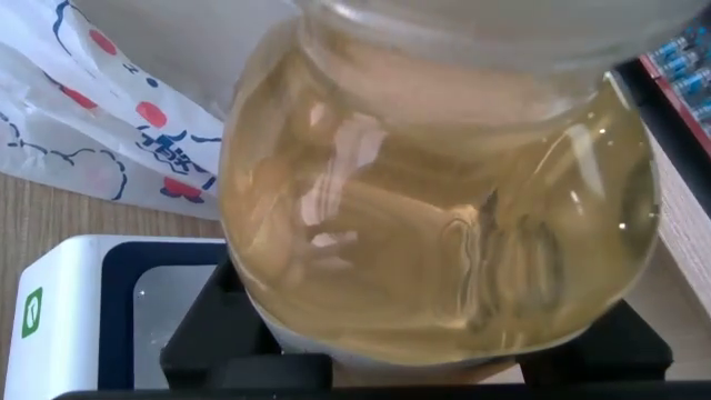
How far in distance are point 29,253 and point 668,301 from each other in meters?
0.372

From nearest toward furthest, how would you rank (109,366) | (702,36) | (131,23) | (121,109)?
1. (109,366)
2. (121,109)
3. (131,23)
4. (702,36)

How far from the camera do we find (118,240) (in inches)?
6.16

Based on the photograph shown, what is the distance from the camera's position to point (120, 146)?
202mm

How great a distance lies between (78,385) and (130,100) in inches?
4.82

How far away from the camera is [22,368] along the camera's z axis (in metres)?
0.131

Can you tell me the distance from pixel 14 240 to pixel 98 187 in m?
0.046

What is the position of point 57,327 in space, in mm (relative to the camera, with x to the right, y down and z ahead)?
(-107, 46, 129)

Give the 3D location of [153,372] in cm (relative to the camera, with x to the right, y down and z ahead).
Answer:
(-7.9, 6.9, 14.2)

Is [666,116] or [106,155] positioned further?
[666,116]

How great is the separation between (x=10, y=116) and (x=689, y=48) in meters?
1.539

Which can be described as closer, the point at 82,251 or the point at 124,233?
the point at 82,251

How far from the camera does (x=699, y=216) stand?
201 millimetres

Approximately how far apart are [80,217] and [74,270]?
0.253 ft

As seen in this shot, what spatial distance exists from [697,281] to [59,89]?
1.205 feet

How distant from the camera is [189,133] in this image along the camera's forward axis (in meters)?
0.187

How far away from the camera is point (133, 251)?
0.158m

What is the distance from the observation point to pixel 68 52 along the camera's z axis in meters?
0.160

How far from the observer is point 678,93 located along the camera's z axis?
108.1 cm

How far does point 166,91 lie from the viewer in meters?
0.189

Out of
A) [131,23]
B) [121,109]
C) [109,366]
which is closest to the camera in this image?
[109,366]

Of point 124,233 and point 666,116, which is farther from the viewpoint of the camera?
point 666,116

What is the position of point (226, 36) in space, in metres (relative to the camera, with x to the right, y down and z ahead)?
(-0.109, -0.140, 0.306)
